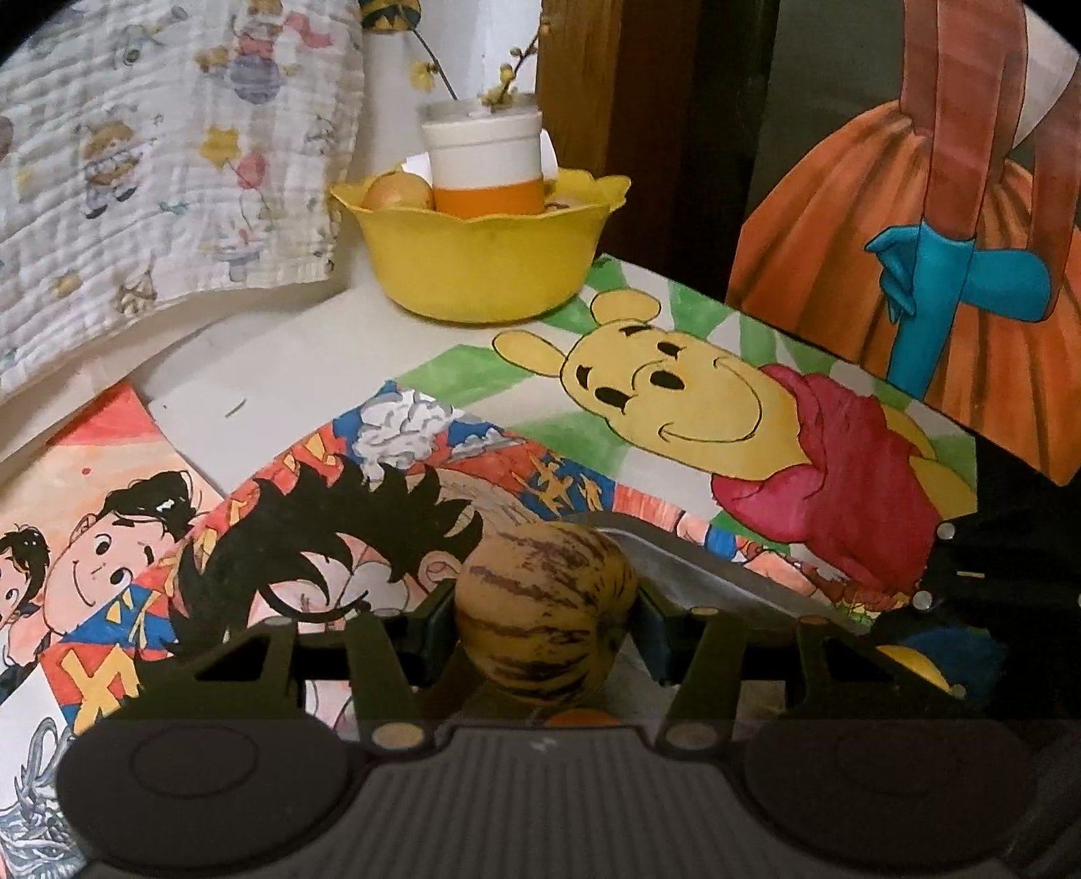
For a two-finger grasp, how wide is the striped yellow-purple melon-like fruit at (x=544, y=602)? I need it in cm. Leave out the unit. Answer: 4.9
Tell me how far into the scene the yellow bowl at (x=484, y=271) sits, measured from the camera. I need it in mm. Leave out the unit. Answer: 300
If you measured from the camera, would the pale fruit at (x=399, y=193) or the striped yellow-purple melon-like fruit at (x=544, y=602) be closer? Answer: striped yellow-purple melon-like fruit
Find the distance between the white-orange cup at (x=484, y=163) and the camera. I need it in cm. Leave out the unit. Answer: 27.9
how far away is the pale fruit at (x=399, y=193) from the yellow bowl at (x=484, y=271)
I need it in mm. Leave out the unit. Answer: 91
